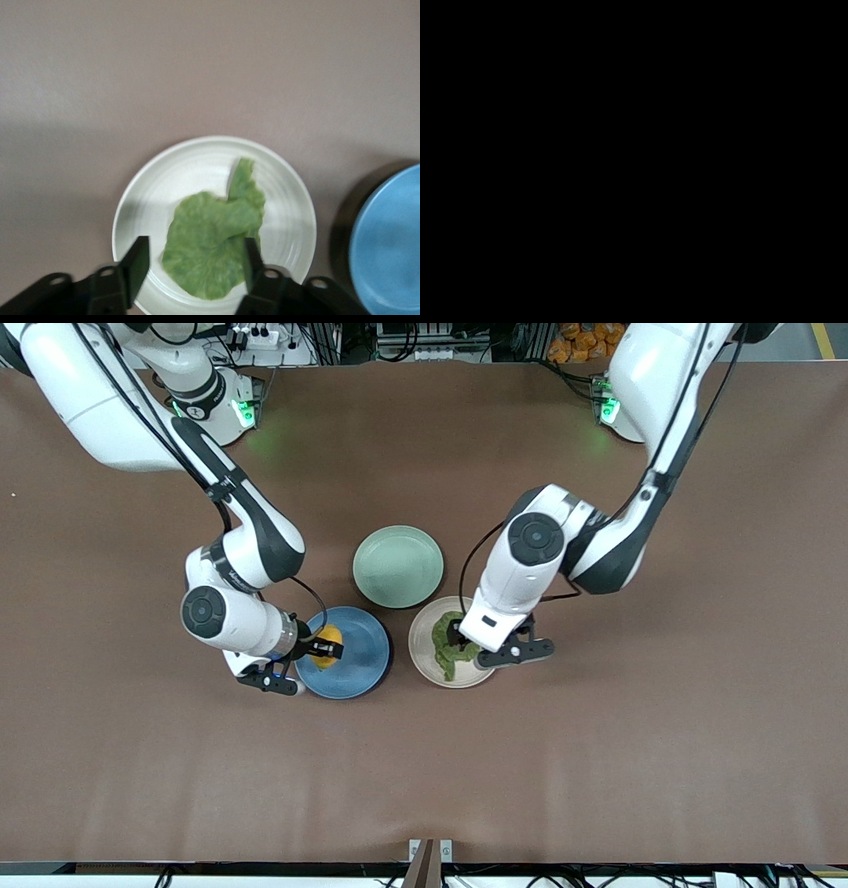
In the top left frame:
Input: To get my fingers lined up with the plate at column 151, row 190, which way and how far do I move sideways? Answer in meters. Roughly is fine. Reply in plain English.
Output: Laterally, the plate at column 151, row 190 lies away from the gripper tips by 0.05 meters to the left.
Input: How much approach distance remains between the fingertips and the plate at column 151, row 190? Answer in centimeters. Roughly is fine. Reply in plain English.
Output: Moving straight along its axis, the tool tip reaches the level of the plate at column 151, row 190 after 8 centimeters.
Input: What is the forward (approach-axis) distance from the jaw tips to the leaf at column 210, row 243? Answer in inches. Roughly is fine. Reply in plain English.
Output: To be level with the leaf at column 210, row 243, the gripper must still advance 4 inches.
